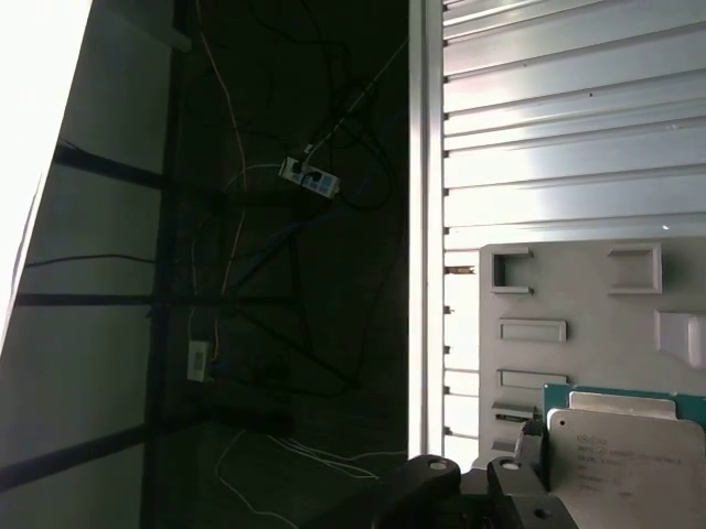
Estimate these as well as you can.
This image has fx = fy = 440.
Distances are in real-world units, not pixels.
1. how far is it pixel (273, 352) to pixel (52, 511)
No need to be exact. Tell me briefly.
Roughly 75 centimeters.
2. From this vantage point, how far off is pixel (199, 277)? No need to be exact. Tell me briefly.
The camera is 153 centimeters from pixel (199, 277).
3. Of the two, pixel (492, 344) and pixel (52, 511), which one is farther back? Tell me briefly.
The more distant is pixel (52, 511).
4. How far is pixel (395, 79) from where the picture was taken? No need to be exact. Tell me briefly.
About 127 centimeters from the camera.
5. How far does the camera sit from pixel (273, 352)? No need to be exact. Tell me briefly.
Roughly 139 centimeters.
6. What's the camera depth reading for pixel (349, 433)? No need to be exact. Tell me briefly.
Depth: 127 centimeters.
